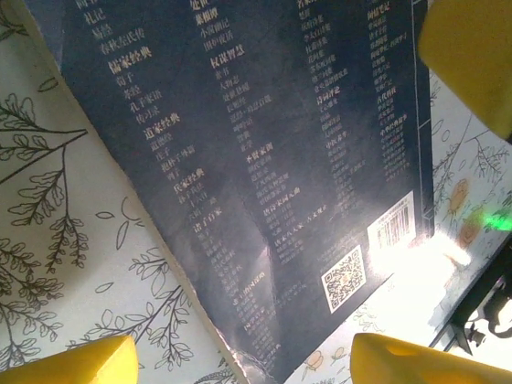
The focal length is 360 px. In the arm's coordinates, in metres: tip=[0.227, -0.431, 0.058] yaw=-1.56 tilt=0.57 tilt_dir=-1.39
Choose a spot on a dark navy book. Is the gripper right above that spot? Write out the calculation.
Dark navy book: at (265, 125)
Going straight down, the gripper lands at: (201, 304)
Error right in the image ≈ 0.027 m
Error up in the image ≈ 0.053 m
Image right, in the arm's axes = (cos(yaw), sin(yaw)) = (cos(-1.56), sin(-1.56)) = (0.011, -1.000)
Image up, in the arm's axes = (-sin(yaw), cos(yaw)) = (1.000, 0.011)
Move = error right × image right + error up × image up = 0.027 × (0.011, -1.000) + 0.053 × (1.000, 0.011) = (0.053, -0.026) m
Target = tip + move = (0.227, -0.431) + (0.053, -0.026) = (0.280, -0.457) m
Length of the move = √(0.053² + (-0.026)²) = 0.059 m
Lined up (within 0.02 m)? 0.059 ≥ 0.02, so no
